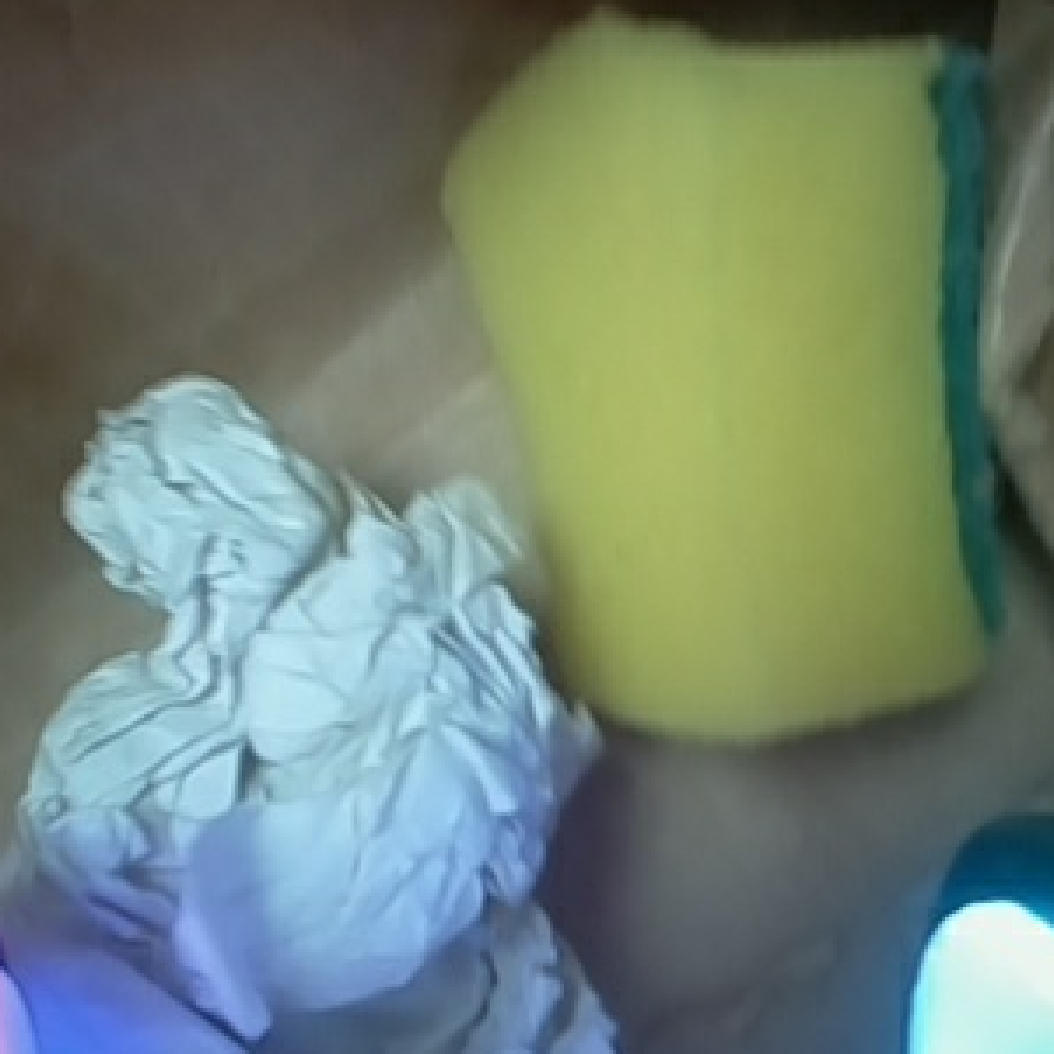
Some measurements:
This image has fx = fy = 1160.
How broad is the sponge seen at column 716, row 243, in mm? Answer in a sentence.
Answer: The width of the sponge seen at column 716, row 243 is 34mm.
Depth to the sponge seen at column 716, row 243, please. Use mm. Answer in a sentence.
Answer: Along the camera's viewing axis, the sponge seen at column 716, row 243 is 79mm out.
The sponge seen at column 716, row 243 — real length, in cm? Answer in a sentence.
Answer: Tip to tip, the sponge seen at column 716, row 243 measures about 5.0cm.
